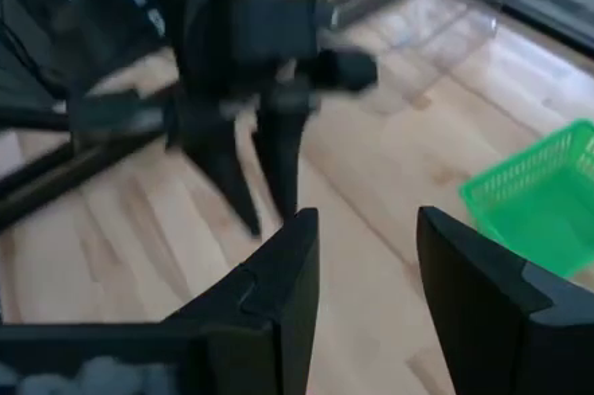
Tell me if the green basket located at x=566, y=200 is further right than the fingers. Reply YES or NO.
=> YES
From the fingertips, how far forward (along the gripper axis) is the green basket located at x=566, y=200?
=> about 0.292 m
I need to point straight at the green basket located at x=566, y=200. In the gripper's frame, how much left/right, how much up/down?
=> 0.216 m right and 0.137 m down
